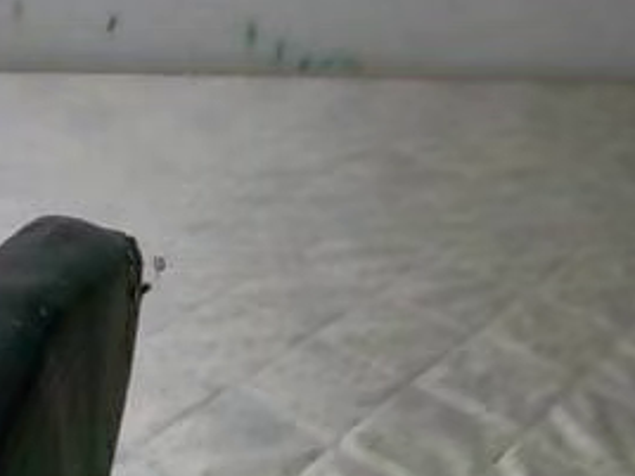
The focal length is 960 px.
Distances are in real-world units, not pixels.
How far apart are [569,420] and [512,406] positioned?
0.043 m

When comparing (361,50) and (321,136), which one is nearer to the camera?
(321,136)

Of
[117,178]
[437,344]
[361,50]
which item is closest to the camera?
[437,344]

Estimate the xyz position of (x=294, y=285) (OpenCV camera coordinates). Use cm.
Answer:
(-1.9, 4.1, 85.8)

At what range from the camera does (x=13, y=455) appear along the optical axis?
0.226ft

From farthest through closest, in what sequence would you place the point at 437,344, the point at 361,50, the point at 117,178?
1. the point at 361,50
2. the point at 117,178
3. the point at 437,344

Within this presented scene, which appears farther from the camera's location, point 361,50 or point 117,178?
point 361,50

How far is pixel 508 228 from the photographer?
3.180ft

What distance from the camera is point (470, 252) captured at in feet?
3.031

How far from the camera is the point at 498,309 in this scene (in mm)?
844

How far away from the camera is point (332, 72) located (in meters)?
1.316

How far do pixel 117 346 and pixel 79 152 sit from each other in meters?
0.991

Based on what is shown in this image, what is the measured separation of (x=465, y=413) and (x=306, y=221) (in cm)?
29.9

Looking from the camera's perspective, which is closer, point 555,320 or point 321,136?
point 555,320

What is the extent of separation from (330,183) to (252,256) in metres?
0.171

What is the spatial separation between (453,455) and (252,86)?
68.8cm

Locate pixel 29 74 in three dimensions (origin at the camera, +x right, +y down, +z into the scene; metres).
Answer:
(-0.369, -0.210, 1.240)

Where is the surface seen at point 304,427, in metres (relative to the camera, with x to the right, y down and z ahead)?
(-0.009, 0.135, 0.701)

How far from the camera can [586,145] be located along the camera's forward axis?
1.155 m

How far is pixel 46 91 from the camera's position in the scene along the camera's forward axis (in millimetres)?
1196

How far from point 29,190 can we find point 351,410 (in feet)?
1.446

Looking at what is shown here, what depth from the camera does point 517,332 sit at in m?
0.814

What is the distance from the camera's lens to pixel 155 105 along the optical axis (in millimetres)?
1183
